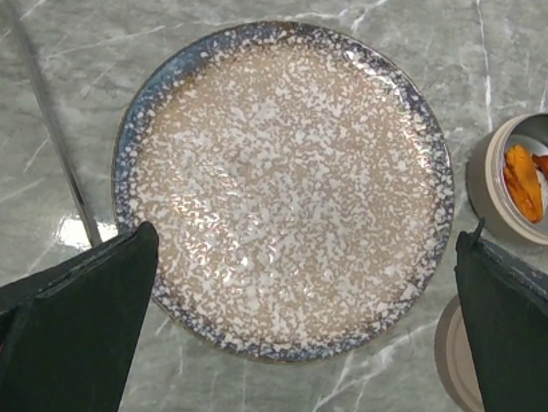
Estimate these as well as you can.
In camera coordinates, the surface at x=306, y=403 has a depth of 403 millimetres.
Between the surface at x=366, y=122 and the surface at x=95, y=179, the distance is 223 millimetres.
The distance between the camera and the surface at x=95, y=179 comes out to 407 millimetres.
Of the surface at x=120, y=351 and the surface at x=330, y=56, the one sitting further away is the surface at x=330, y=56.
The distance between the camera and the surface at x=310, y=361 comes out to 408 millimetres.
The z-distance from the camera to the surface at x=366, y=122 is 445 millimetres.
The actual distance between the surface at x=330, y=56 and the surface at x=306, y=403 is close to 283 millimetres.
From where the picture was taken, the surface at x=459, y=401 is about 415 millimetres away.
